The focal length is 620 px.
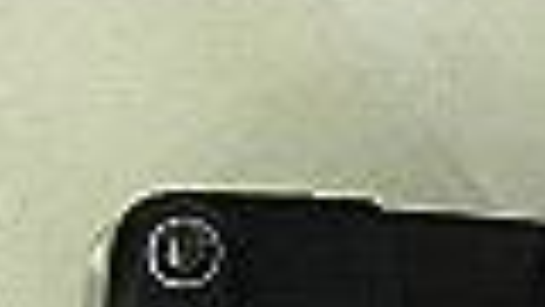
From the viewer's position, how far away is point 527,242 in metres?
0.549

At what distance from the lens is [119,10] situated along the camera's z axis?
0.865 m

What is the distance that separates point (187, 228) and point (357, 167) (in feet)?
1.386

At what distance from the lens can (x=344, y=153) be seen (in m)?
0.853

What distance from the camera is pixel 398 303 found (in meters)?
0.469

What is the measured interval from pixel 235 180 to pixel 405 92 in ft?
0.968

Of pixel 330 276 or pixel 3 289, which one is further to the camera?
pixel 3 289

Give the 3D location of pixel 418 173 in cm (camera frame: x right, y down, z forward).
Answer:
(20.9, 2.9, 86.7)

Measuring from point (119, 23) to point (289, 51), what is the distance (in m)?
0.228

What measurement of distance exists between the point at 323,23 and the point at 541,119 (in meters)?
0.372

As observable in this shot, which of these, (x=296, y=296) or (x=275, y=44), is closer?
(x=296, y=296)

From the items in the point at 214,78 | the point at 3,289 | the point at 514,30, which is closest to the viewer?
the point at 3,289

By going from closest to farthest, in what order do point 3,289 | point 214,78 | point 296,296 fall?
point 296,296, point 3,289, point 214,78

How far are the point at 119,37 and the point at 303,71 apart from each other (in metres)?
0.247

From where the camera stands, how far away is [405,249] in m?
0.523

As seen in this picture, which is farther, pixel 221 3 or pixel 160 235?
pixel 221 3

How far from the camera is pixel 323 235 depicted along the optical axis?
1.596 ft

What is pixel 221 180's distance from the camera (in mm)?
802

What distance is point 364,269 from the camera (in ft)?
1.568

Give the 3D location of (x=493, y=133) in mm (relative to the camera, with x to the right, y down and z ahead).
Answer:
(336, -32, 920)

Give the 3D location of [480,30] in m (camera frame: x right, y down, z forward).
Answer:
(0.333, -0.196, 0.986)

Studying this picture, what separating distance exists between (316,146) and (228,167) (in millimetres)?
126

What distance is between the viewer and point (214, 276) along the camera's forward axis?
462mm
